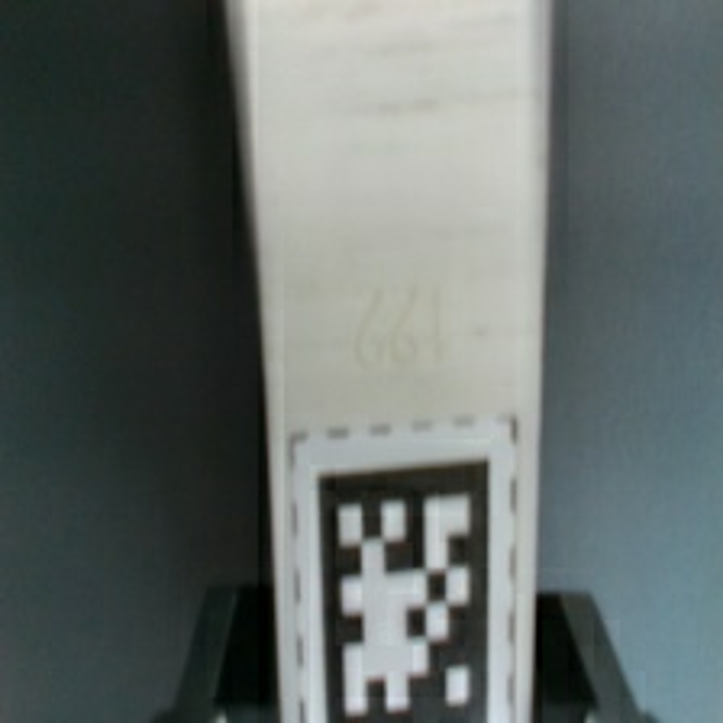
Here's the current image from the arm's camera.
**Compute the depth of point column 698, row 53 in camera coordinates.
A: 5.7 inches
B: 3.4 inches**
B: 3.4 inches

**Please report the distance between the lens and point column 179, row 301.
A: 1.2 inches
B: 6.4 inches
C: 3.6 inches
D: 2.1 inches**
C: 3.6 inches

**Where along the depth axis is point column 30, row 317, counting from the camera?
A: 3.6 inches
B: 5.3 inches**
A: 3.6 inches

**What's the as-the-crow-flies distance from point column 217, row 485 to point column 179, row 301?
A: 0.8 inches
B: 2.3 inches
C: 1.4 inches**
A: 0.8 inches

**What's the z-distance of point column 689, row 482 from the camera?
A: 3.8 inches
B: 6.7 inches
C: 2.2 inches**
A: 3.8 inches

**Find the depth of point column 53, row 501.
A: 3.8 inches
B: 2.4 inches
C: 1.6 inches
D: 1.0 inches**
A: 3.8 inches

